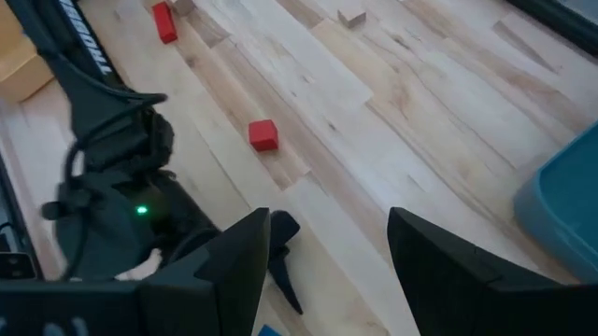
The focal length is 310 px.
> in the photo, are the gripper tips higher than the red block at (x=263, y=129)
No.
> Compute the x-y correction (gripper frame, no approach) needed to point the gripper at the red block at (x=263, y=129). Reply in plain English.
It's 60 millimetres left and 31 millimetres down.
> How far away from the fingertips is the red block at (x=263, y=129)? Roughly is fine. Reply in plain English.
approx 287 millimetres
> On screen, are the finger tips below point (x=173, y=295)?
No.
